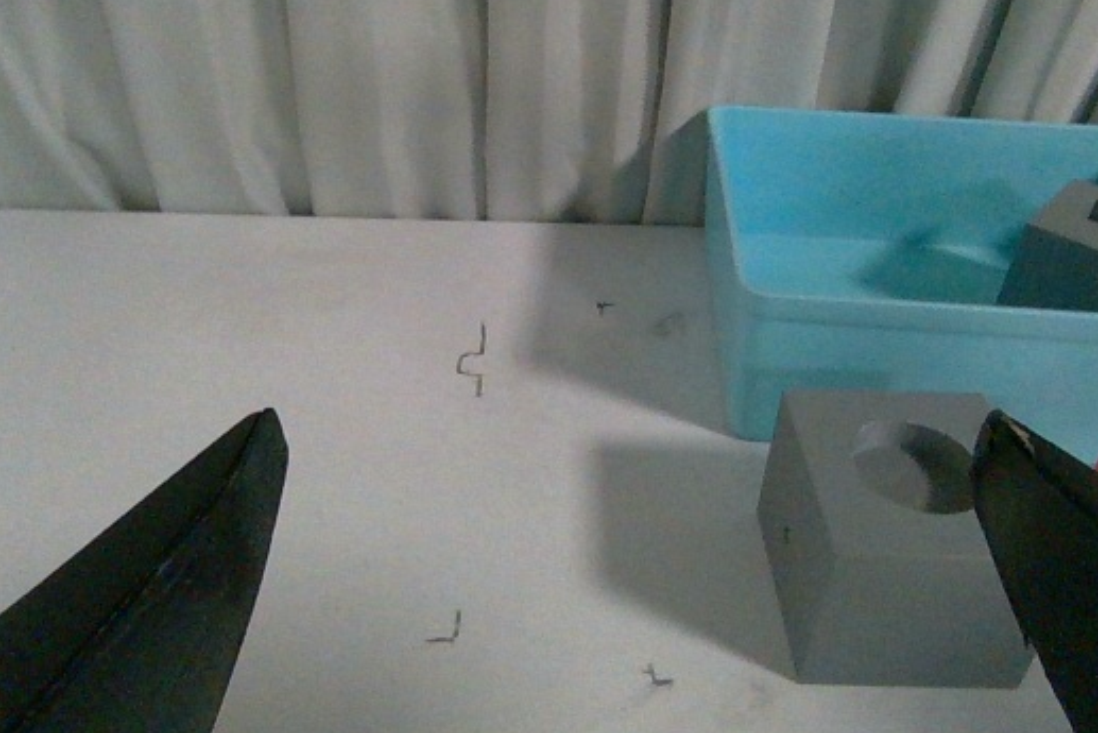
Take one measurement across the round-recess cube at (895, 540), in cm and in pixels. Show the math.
True span ≈ 11.7 cm
Endpoints: (895, 394), (895, 685)
Apparent span = 685 - 394 = 291 px
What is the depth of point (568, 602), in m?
0.38
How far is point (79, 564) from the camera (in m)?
0.07
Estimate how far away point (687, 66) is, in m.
0.57
